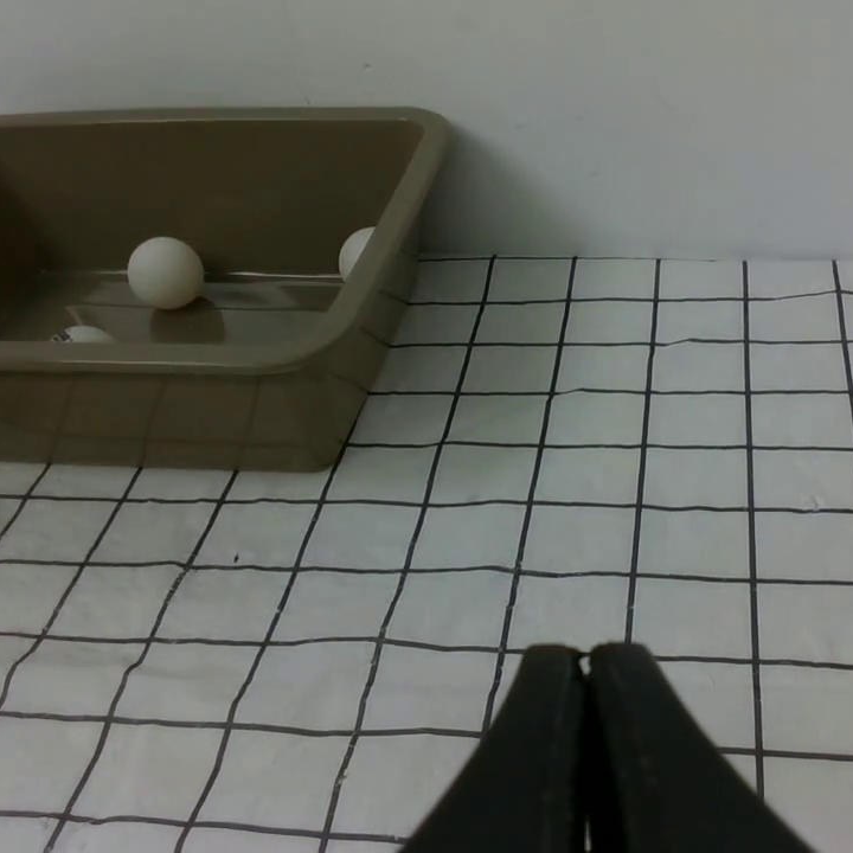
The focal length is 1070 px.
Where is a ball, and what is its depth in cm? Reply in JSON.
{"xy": [166, 274], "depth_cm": 59.2}
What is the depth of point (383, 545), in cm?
46.2
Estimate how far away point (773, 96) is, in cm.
54.2
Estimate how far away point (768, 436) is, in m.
0.493
